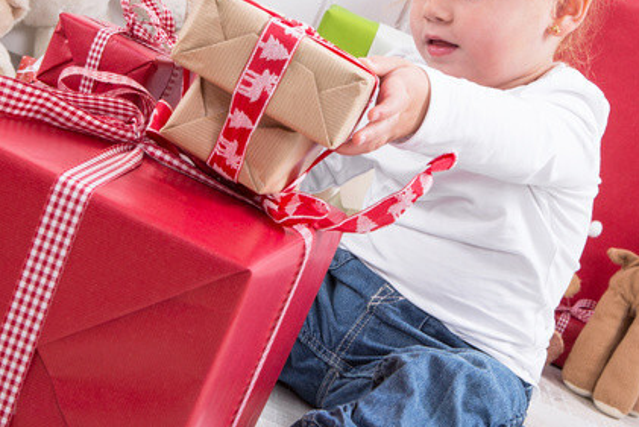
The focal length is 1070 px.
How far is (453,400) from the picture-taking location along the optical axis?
0.92 metres

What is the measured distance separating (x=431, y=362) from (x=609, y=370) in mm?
684

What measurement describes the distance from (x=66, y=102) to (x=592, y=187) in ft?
1.93

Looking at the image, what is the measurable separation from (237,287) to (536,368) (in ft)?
1.80

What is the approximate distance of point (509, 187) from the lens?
3.49ft

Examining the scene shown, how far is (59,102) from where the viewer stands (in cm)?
72

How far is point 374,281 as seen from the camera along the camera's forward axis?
3.58 feet

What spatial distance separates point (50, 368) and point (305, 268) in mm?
200

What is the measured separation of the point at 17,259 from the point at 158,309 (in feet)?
0.31

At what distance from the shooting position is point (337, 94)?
0.65 metres

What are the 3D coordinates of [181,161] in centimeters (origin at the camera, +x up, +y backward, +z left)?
(4, -75, 10)

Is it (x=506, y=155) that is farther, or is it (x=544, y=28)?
(x=544, y=28)

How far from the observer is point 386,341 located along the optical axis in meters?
1.05

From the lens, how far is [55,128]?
73 cm

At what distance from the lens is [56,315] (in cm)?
66

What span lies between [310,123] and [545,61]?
1.83 feet

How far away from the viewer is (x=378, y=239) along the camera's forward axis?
1.11 m

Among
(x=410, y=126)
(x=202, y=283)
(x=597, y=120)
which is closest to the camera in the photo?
(x=202, y=283)

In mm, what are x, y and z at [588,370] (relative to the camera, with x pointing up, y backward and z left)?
(-224, -1576, -386)

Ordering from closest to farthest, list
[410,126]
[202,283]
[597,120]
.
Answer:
[202,283]
[410,126]
[597,120]

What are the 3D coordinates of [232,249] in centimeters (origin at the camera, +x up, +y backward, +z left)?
(-2, -64, 5)

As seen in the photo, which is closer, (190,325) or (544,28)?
(190,325)

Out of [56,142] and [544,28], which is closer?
[56,142]
